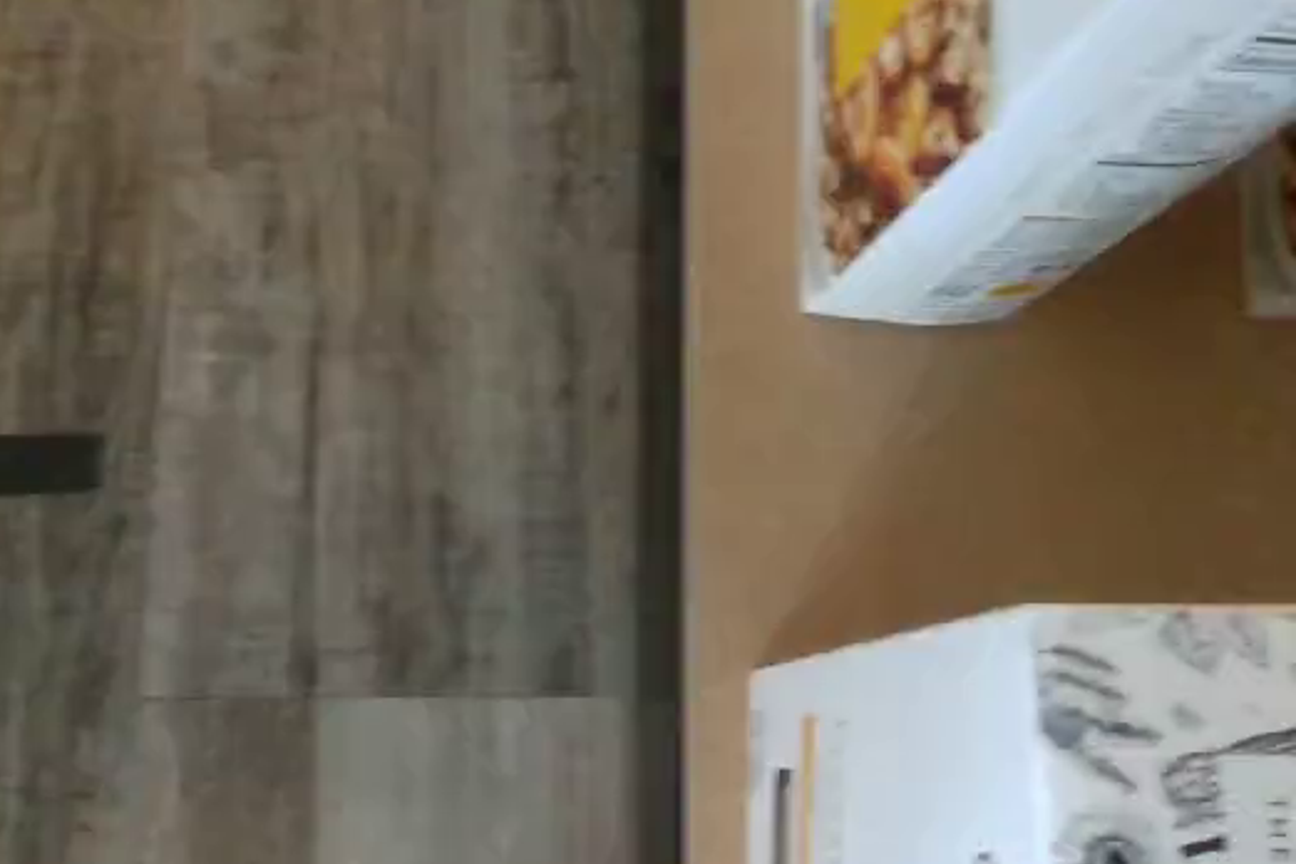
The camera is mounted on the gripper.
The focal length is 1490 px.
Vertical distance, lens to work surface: 39 cm
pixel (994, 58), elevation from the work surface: 14 cm
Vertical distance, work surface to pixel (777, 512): 0 cm
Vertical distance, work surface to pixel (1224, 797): 18 cm
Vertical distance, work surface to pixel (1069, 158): 12 cm
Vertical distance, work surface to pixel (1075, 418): 0 cm
